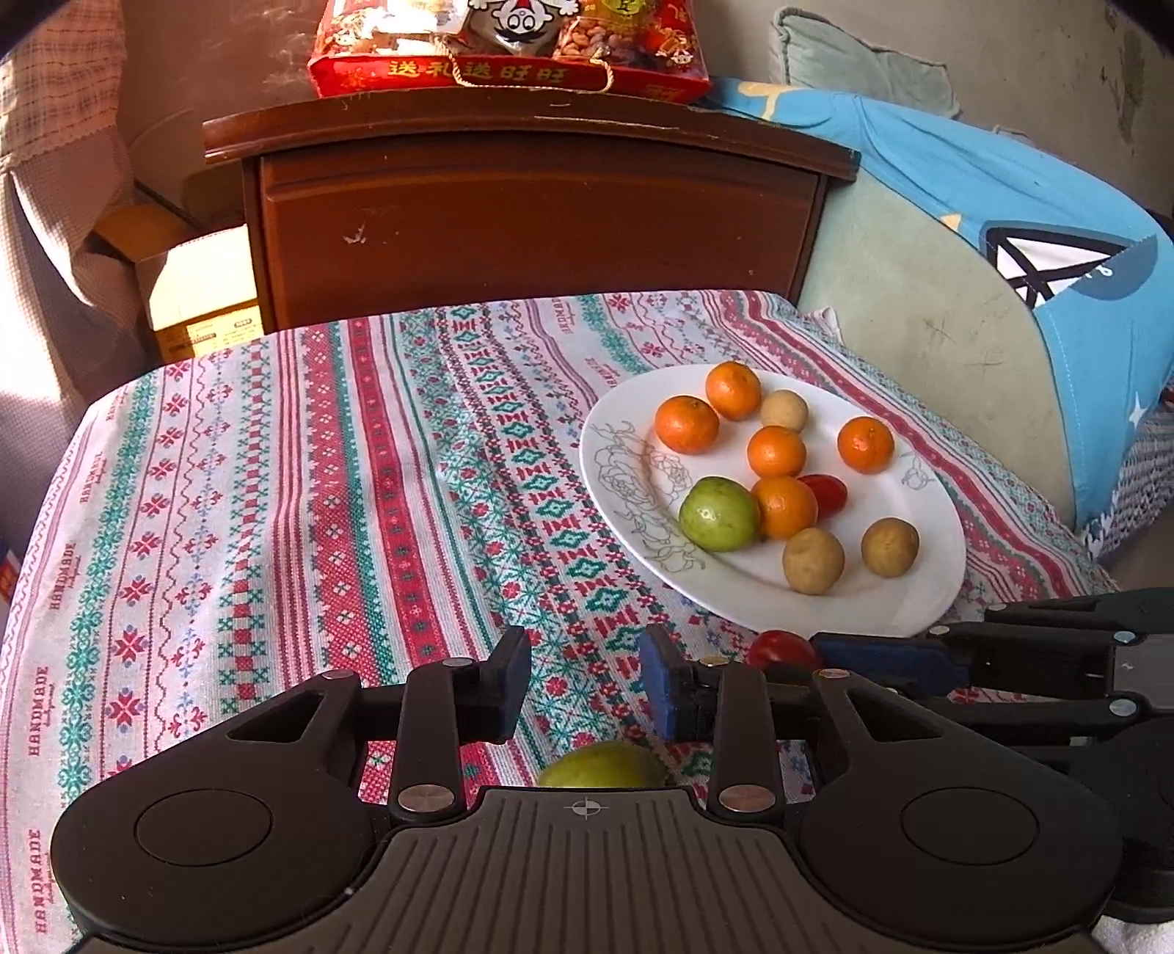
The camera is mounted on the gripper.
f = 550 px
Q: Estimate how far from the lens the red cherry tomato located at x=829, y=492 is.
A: 24 cm
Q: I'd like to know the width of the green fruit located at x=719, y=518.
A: 3 cm
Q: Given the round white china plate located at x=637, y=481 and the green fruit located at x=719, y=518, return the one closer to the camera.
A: The green fruit
